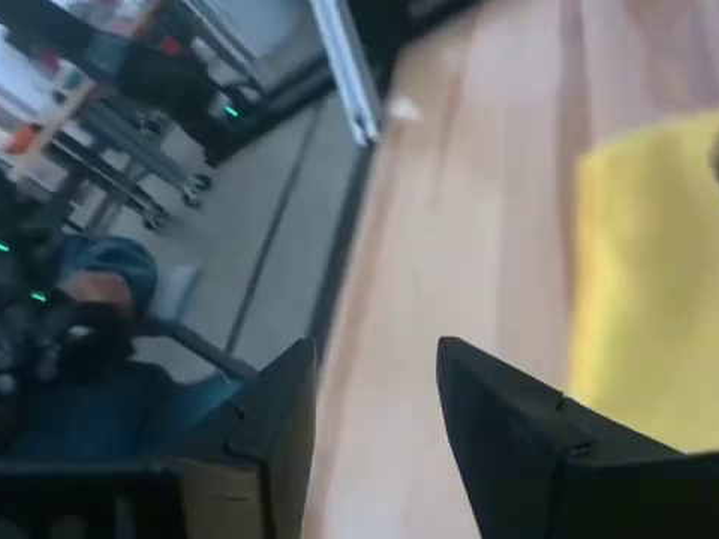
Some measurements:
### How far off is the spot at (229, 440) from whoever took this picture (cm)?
6.0

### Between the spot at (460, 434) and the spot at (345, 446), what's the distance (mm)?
157

